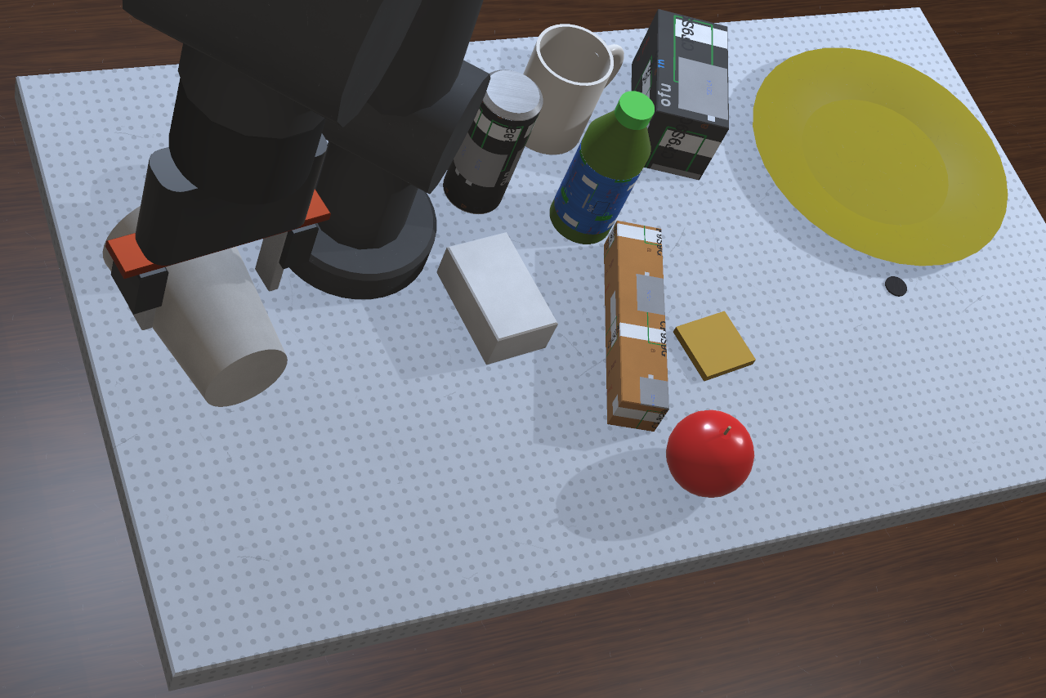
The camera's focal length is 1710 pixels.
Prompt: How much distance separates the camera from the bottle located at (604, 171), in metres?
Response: 1.41 m.

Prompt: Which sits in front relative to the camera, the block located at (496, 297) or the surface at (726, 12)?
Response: The block located at (496, 297).

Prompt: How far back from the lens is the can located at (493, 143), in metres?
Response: 1.39 m.

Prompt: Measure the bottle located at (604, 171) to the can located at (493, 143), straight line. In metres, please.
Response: 0.09 m.

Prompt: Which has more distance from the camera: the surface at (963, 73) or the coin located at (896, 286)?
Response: The surface at (963, 73).

